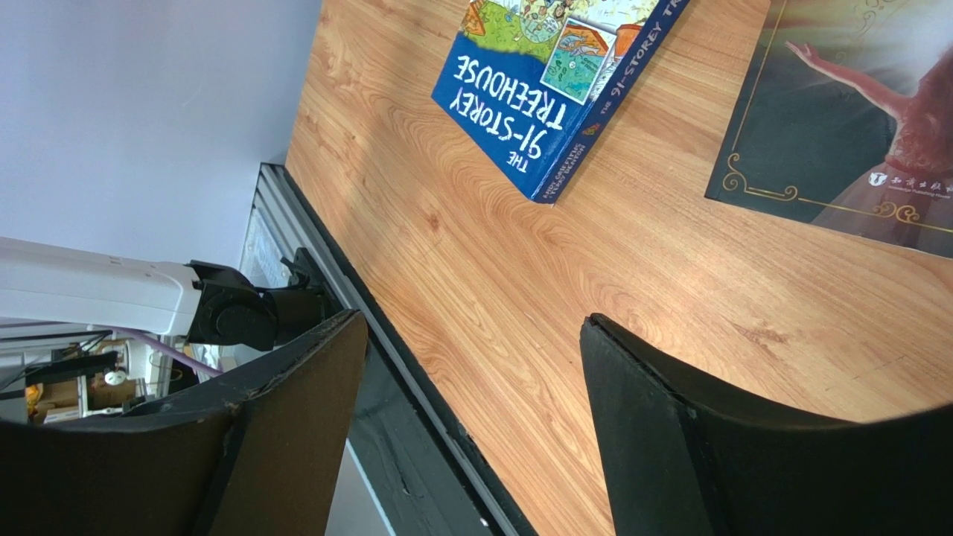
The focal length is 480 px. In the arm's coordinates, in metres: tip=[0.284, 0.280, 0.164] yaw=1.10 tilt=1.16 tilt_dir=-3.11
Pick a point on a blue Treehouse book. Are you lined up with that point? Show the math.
Blue Treehouse book: pixel (547, 58)
Going straight down, the gripper lands at: (684, 307)
Error right in the picture ≈ -0.063 m
Error up in the picture ≈ 0.148 m
Picture right, in the arm's axes = (cos(yaw), sin(yaw)) = (cos(1.10), sin(1.10)) = (0.454, 0.891)
Picture up, in the arm's axes = (-sin(yaw), cos(yaw)) = (-0.891, 0.454)
Move = error right * picture right + error up * picture up = -0.063 * (0.454, 0.891) + 0.148 * (-0.891, 0.454) = (-0.160, 0.011) m
New position = tip + move = (0.284, 0.280) + (-0.160, 0.011) = (0.124, 0.291) m
Distance to move = sqrt((-0.160)^2 + 0.011^2) = 0.160 m
Lined up (within 0.02 m)? 0.160 >= 0.02, so no
